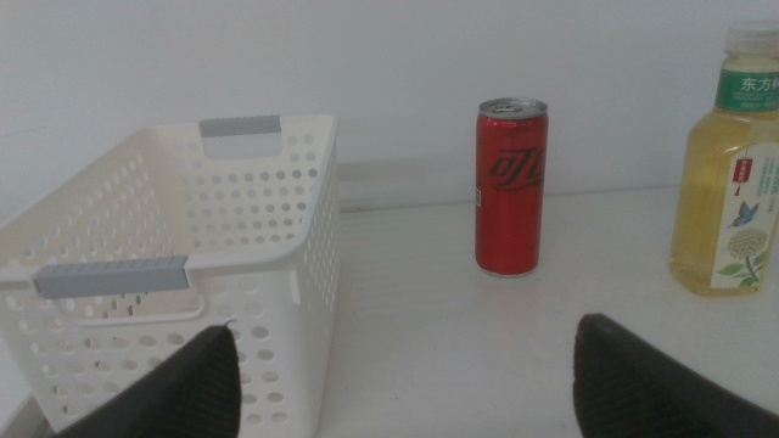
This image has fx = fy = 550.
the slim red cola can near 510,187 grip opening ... 5.4 cm.
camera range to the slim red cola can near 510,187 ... 43.7 cm.
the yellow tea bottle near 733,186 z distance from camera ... 39.3 cm.
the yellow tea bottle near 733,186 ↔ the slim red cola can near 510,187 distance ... 15.5 cm.
